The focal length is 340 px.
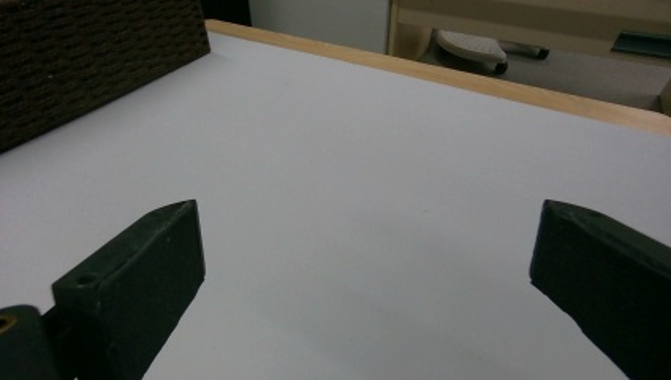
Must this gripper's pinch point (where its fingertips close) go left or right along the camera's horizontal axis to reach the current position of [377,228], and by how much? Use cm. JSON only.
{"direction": "right", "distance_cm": 2.4}

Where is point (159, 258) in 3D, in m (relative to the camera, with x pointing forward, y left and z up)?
(0.072, 0.037, -0.014)

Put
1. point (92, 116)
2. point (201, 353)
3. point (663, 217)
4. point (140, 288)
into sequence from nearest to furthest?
point (140, 288)
point (201, 353)
point (663, 217)
point (92, 116)

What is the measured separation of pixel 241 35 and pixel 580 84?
1609 millimetres

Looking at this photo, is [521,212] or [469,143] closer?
[521,212]

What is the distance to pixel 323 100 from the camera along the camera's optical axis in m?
0.41

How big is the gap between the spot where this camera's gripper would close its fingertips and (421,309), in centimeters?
13.3

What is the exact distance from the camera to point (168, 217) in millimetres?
78

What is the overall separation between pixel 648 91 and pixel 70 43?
79.50 inches

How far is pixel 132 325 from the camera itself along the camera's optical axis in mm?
64

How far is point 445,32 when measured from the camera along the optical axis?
173.7cm

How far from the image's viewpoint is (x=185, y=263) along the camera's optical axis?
3.22 inches

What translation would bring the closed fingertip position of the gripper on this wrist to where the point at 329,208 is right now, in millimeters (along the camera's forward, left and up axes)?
(170, 12, -6)

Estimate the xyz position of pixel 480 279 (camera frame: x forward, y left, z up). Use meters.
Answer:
(0.233, -0.099, -0.060)

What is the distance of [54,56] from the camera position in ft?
1.16

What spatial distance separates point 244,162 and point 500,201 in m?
0.23

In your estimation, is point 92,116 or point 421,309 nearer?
point 421,309

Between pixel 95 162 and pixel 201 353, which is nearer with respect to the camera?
pixel 201 353

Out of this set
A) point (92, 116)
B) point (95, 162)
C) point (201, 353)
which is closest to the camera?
point (201, 353)

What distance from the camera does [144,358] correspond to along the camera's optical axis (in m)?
0.07

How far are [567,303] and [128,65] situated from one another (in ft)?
1.61

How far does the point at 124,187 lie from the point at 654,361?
0.35 meters

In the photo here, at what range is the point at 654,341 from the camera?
0.209 feet

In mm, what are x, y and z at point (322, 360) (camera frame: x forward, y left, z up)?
(196, 7, -97)

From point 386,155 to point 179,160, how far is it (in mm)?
201

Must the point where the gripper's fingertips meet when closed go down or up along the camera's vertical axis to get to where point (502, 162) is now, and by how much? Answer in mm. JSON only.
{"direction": "up", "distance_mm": 35}

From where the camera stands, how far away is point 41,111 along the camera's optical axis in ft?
1.17
